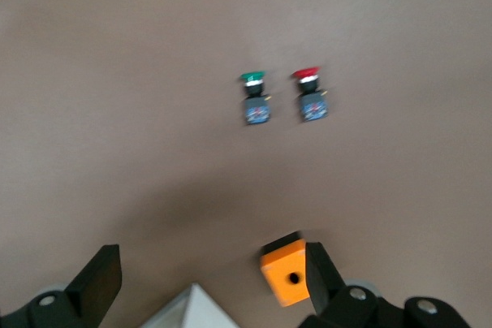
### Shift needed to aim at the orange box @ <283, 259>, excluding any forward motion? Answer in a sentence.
The in-plane displacement between the gripper axis and the orange box @ <283, 259> amounts to 9.0 centimeters to the right and 16.8 centimeters down.

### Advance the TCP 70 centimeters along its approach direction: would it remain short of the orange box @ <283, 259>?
no

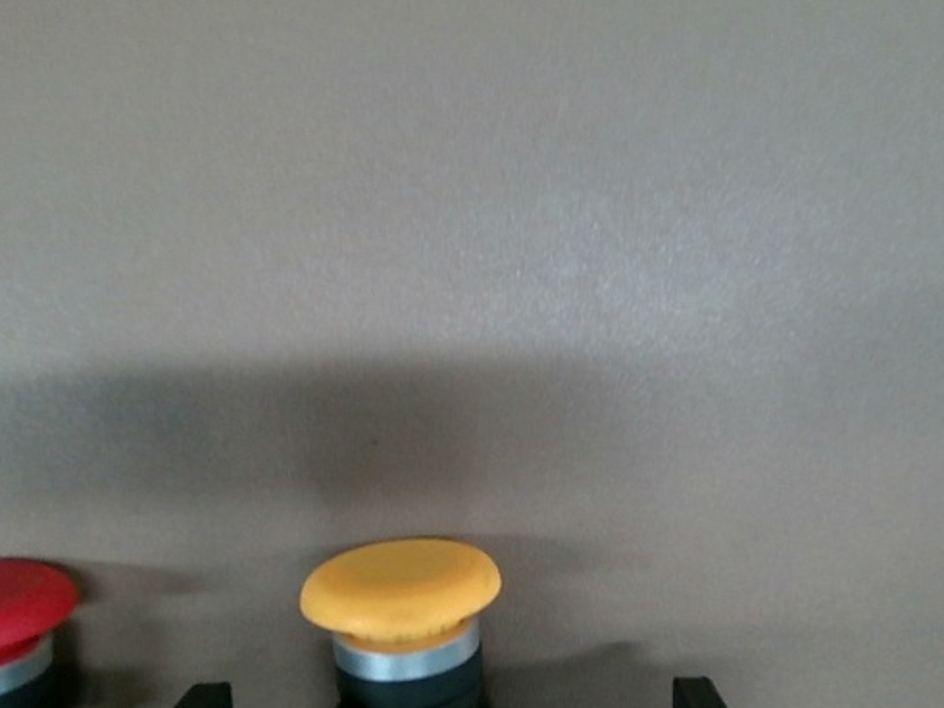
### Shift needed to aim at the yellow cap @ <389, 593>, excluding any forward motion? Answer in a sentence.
The in-plane displacement between the gripper axis and the yellow cap @ <389, 593> amounts to 1.1 centimeters to the left and 3.0 centimeters up.

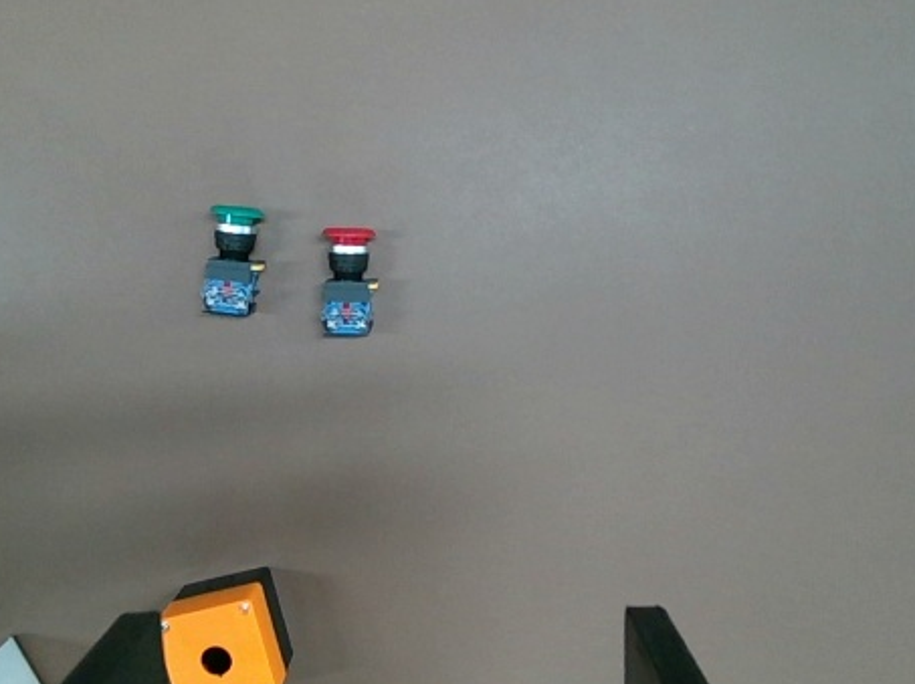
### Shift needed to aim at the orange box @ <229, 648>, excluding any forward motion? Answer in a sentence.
The in-plane displacement between the gripper axis and the orange box @ <229, 648> amounts to 14.0 centimeters to the left and 20.5 centimeters down.

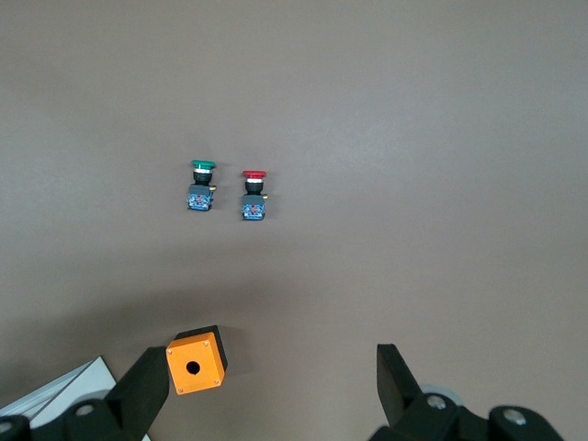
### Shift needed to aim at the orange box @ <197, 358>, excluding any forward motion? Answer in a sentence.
The in-plane displacement between the gripper axis and the orange box @ <197, 358> amounts to 14.0 centimeters to the left and 19.7 centimeters down.

